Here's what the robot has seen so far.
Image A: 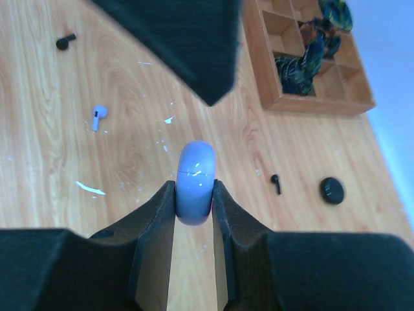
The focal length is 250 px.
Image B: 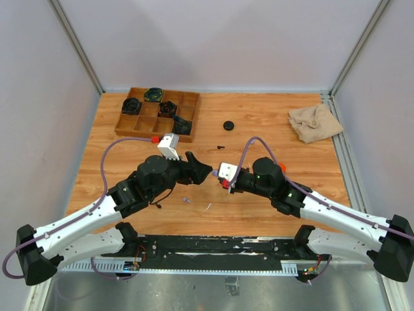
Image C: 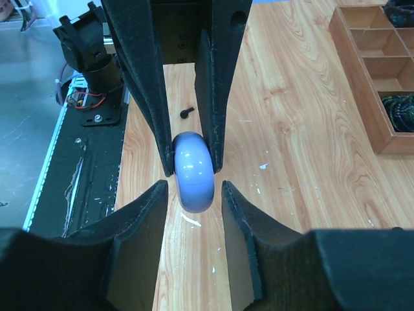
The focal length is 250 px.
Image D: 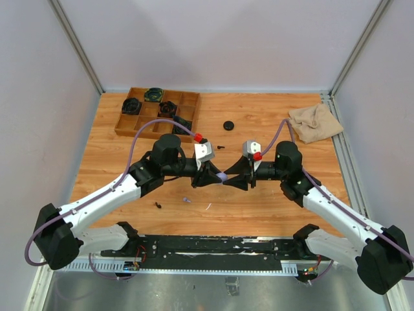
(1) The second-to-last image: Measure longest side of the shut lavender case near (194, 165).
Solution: Along its longest axis, the shut lavender case near (194, 165) measures 0.047 m.
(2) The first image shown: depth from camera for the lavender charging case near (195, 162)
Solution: In camera coordinates, the lavender charging case near (195, 162) has a depth of 0.130 m.
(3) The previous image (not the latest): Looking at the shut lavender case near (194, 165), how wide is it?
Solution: Side to side, the width of the shut lavender case near (194, 165) is about 0.021 m.
